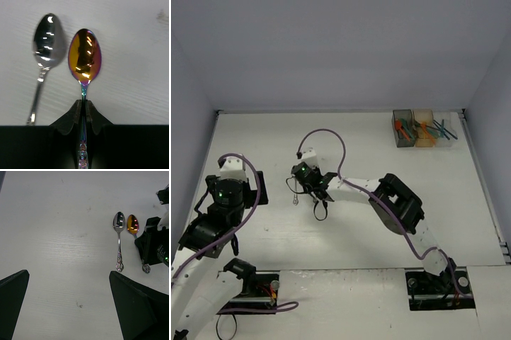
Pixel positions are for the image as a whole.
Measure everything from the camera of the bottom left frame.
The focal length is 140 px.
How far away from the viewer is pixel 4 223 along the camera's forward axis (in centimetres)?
38.9

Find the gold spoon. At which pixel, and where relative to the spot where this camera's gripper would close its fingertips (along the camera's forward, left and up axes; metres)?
(133, 224), offset (0.231, -0.147, 0.104)

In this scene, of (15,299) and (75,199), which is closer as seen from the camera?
(15,299)

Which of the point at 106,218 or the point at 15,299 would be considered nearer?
the point at 15,299

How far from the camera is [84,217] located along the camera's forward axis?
1.313ft

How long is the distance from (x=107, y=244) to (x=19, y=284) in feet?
0.961

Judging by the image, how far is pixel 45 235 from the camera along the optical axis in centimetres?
38.3

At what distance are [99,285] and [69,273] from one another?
0.083 m

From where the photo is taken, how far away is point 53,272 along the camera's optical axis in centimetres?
35.7

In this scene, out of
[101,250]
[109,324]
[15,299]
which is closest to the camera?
[15,299]

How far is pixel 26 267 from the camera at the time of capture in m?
0.358

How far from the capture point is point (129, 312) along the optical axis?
0.099 m

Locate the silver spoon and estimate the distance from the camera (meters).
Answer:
(119, 238), 0.387 meters

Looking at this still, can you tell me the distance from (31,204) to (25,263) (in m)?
0.182

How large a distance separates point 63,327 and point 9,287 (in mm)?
269

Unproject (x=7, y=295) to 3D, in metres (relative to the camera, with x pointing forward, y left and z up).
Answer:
(0.098, 0.058, -0.030)

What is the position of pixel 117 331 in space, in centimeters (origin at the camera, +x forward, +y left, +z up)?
(32.8, -7.9, -18.1)

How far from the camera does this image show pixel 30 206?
40.5 cm

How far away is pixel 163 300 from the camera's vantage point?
0.072 meters
